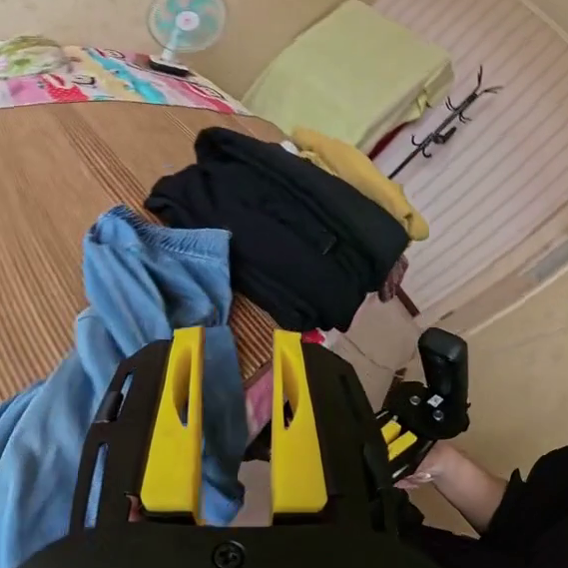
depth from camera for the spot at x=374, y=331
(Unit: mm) Its depth is about 1816 mm.
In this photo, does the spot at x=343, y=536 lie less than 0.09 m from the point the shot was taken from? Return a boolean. true
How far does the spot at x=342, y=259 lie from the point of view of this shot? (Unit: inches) Somewhere near 15.9 in.
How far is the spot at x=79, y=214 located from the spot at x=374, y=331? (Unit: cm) About 178.4 cm.
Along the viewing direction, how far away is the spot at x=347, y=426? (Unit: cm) Approximately 7.8 cm.
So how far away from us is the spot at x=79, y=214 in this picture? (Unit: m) Approximately 0.310 m.
